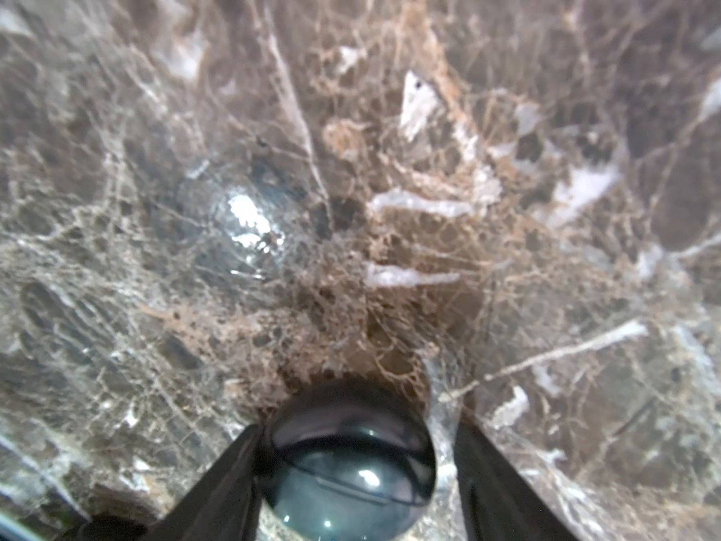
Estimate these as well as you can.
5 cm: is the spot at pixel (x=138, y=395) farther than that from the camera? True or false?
True
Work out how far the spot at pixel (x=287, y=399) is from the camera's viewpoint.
9.2 cm
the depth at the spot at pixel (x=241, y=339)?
8.5 cm
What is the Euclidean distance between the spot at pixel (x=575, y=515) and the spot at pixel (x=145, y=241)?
15.5 cm
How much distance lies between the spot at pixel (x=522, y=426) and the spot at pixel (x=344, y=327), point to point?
6.0 cm
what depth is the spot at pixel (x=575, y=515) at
10.3 cm
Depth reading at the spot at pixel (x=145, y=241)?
7.5 cm
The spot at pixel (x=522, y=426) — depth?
9.0 cm
